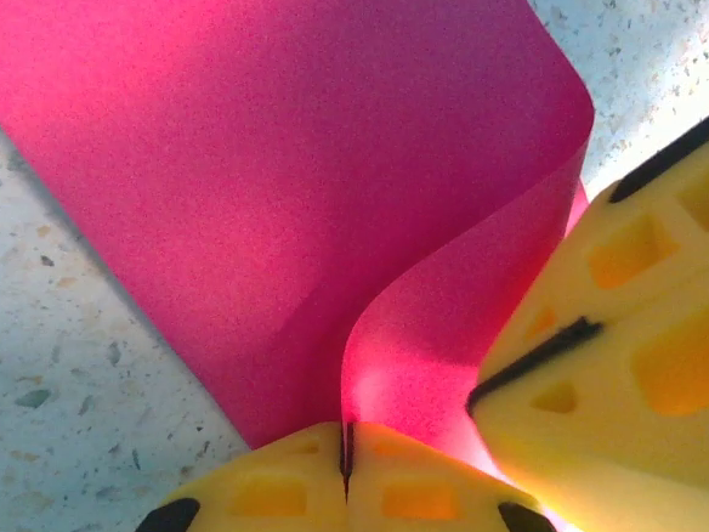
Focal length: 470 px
Q: If I'm looking through this camera, how far away is point 16,81?
a: 6.4 centimeters b: 3.1 centimeters c: 1.5 centimeters
A: a
Q: Does point 333,185 appear closer to the camera than point 510,405 in this picture?
a: Yes b: No
A: b
Q: In this photo, does point 441,250 lie less than 20 centimeters from the point the shot was taken from?
a: Yes b: No
A: a
Q: I'm wondering how far point 510,405 is from point 441,250.
a: 2.4 centimeters b: 6.9 centimeters c: 4.0 centimeters
A: c
Q: What's the z-distance of point 534,244 from the camera?
a: 5.4 centimeters b: 10.5 centimeters c: 2.8 centimeters
A: b
Q: Compute the depth of point 421,360 in camera coordinates.
a: 9.5 centimeters b: 5.7 centimeters
A: a
Q: At what distance from the camera does point 316,417 appear?
a: 8.9 centimeters b: 19.4 centimeters
A: a
